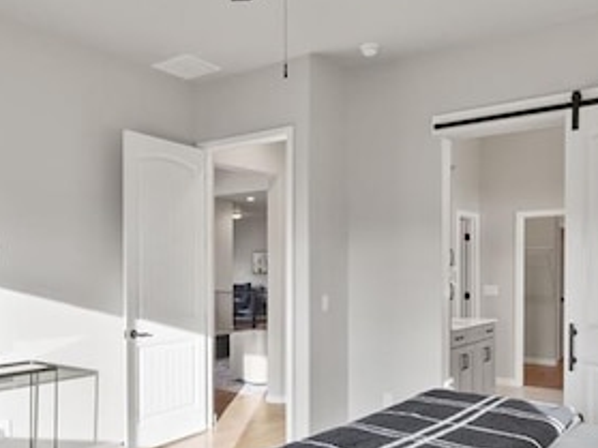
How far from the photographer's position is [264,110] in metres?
4.68

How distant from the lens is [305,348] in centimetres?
419

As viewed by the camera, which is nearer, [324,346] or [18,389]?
[18,389]

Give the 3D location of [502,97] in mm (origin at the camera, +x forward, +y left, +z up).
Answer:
(4217, -1275, 777)

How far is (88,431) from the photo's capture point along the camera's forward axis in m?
4.08

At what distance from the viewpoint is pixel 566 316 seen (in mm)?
3900

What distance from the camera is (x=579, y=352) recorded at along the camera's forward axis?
3.79 meters

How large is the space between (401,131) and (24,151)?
255 cm

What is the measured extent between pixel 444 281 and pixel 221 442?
203cm

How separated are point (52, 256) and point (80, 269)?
23 centimetres

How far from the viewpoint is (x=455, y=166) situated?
7.10 metres

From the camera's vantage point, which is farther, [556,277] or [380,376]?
[556,277]

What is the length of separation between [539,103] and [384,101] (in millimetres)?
1090

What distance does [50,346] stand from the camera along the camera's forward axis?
386cm

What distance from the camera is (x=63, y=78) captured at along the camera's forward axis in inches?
162

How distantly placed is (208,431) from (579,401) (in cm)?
268

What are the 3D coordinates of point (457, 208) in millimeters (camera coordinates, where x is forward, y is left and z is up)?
(7171, -1730, 129)

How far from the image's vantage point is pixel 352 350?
4663mm

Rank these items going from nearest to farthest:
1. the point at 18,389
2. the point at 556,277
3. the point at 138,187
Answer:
the point at 18,389 → the point at 138,187 → the point at 556,277

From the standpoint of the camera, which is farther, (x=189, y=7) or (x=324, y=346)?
(x=324, y=346)

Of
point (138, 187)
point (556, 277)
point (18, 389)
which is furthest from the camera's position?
point (556, 277)

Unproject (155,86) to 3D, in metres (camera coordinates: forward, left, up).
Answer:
(4.79, 1.10, 1.01)

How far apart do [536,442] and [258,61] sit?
10.7 ft
